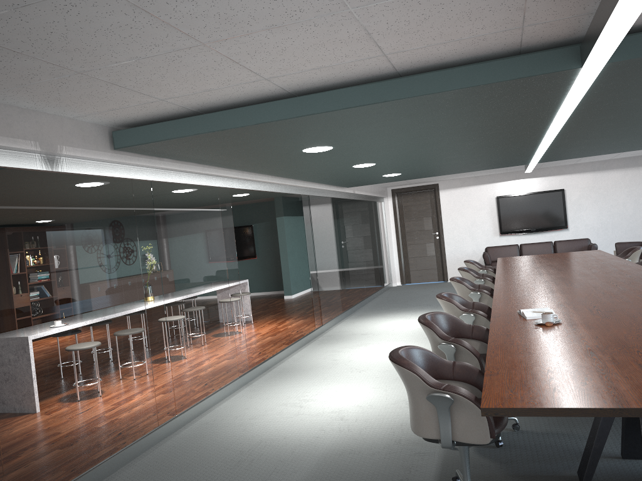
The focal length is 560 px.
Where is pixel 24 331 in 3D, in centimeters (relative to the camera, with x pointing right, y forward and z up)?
(-158, 296, -49)

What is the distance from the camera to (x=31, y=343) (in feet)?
9.83

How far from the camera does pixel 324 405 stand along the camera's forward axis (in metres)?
4.38

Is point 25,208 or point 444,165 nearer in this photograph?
point 25,208

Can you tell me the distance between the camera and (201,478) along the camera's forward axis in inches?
128

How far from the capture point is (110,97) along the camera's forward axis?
2961 mm

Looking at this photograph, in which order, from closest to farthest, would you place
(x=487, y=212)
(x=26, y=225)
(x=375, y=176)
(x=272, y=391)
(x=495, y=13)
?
(x=495, y=13) < (x=26, y=225) < (x=272, y=391) < (x=375, y=176) < (x=487, y=212)

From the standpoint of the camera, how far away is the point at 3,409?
280cm

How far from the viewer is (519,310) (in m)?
3.60

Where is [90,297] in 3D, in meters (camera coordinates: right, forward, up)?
(-1.43, 3.45, -0.36)

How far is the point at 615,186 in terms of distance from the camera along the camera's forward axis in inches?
431

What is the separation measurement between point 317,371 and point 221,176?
6.94ft

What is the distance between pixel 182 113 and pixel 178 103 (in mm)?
272

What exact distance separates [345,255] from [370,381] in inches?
164

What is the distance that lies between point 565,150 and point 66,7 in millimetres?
6164

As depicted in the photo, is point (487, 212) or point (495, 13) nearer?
point (495, 13)

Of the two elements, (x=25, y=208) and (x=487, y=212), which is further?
(x=487, y=212)

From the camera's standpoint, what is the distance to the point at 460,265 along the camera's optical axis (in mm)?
11946

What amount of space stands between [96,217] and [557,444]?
313 centimetres

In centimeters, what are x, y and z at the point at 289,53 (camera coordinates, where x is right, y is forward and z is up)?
(-14, 255, 86)

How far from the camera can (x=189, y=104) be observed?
3.28m

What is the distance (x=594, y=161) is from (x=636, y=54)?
918 cm

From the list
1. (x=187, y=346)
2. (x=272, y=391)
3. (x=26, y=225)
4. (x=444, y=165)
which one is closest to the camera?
(x=26, y=225)
